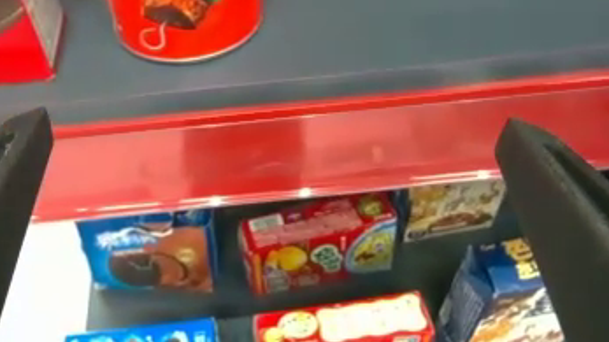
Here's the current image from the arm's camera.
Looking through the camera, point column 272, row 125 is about 0.216 m away.
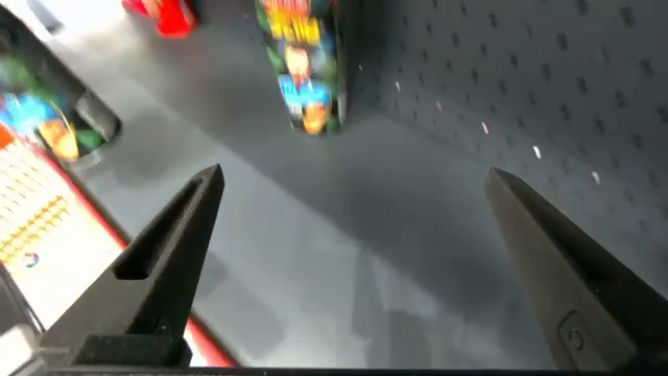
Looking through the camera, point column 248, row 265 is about 0.328 m away.
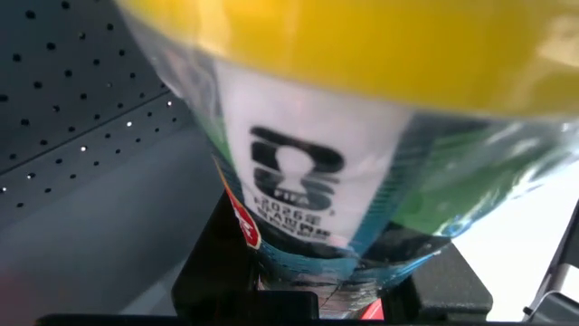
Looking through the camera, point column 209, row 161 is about 0.346 m away.
